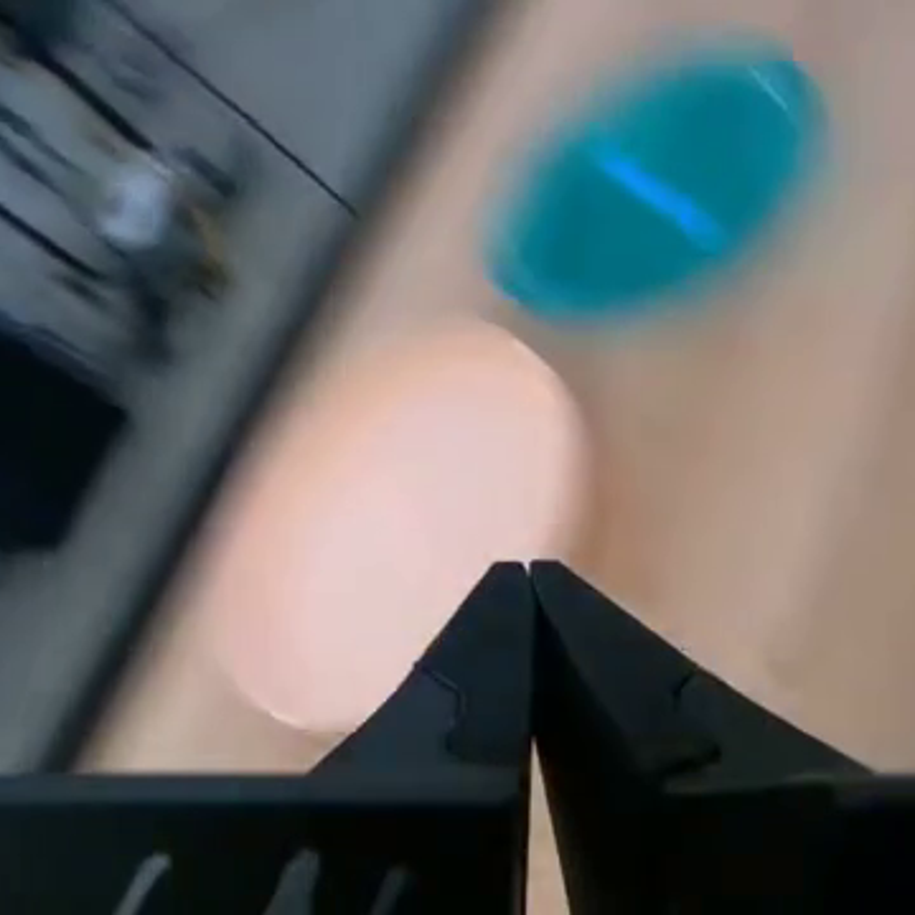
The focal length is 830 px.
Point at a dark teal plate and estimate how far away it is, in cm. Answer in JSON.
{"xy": [659, 186], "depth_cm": 37.9}
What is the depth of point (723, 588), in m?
0.267
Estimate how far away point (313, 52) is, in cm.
313.9
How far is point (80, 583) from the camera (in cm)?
224.1
